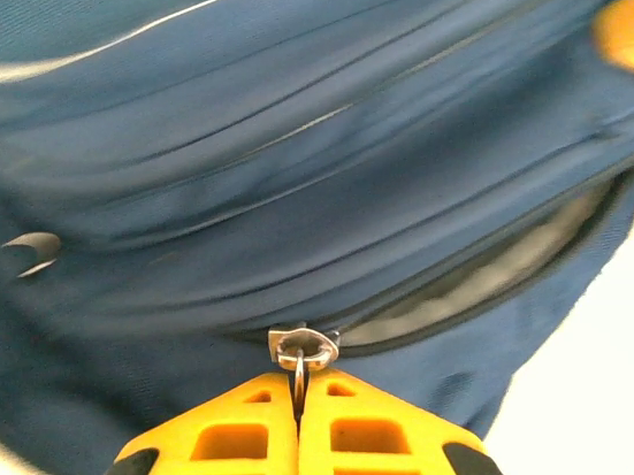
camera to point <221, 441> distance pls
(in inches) 2.8 inches.
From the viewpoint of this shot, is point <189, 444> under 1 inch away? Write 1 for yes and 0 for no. 0
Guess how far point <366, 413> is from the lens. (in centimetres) 7.3 centimetres.
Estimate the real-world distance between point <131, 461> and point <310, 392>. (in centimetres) 3.1 centimetres.
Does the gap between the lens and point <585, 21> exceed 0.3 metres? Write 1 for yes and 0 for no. 0
